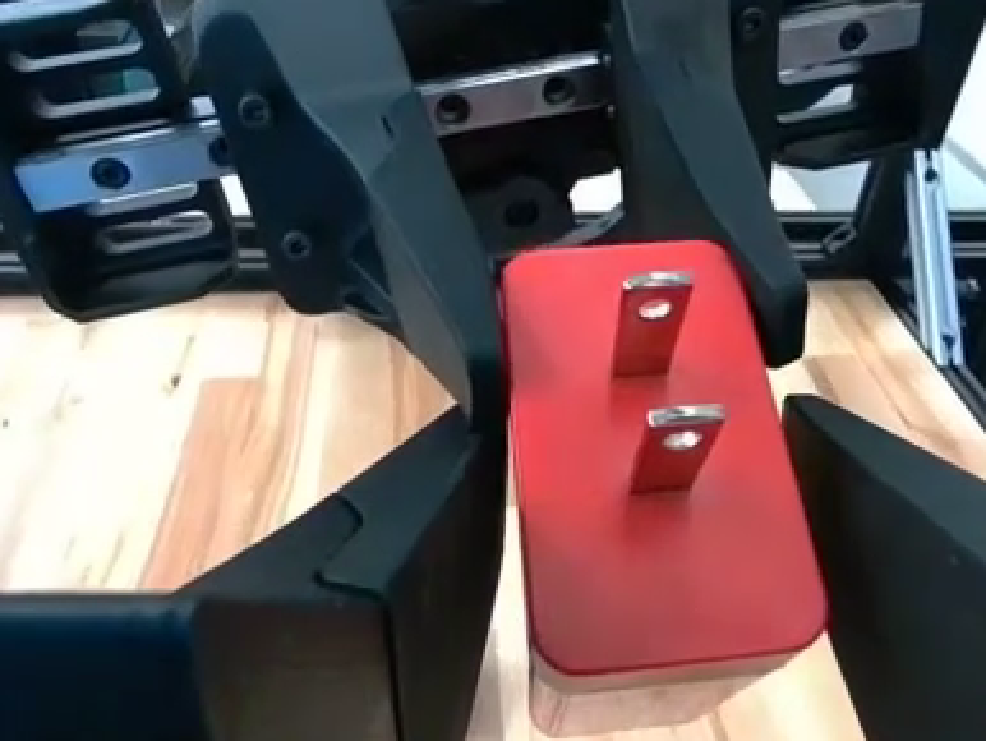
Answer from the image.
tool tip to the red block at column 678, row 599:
2.9 cm
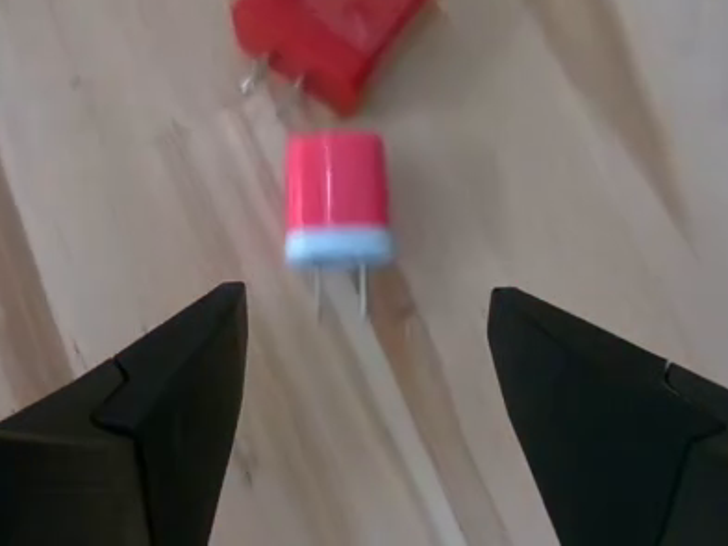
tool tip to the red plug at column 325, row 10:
10.3 cm
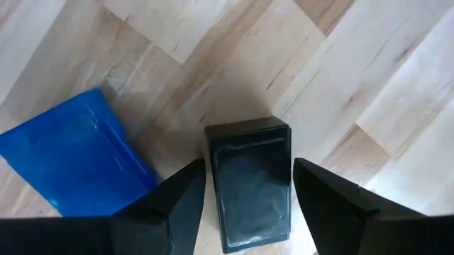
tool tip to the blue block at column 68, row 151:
7.4 cm
